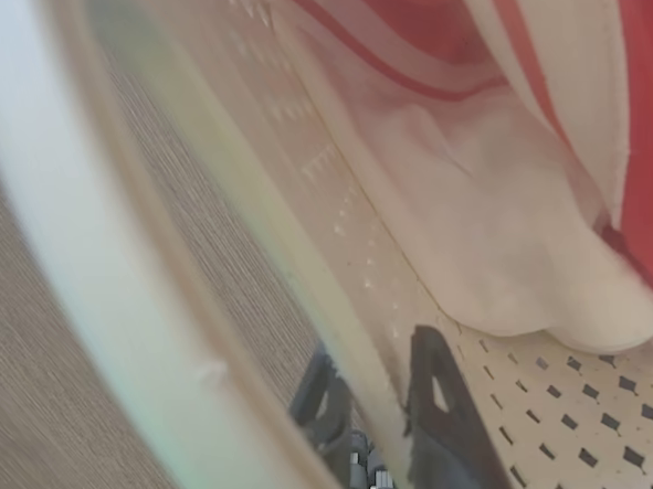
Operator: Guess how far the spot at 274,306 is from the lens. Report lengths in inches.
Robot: 16.4 in.
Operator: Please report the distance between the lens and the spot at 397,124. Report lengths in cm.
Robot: 14.7 cm.
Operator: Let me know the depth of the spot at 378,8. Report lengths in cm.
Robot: 13.5 cm.
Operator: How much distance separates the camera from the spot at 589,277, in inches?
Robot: 4.6 in.
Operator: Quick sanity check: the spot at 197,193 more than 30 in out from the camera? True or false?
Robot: False.
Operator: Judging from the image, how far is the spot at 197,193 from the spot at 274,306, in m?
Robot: 0.101 m.
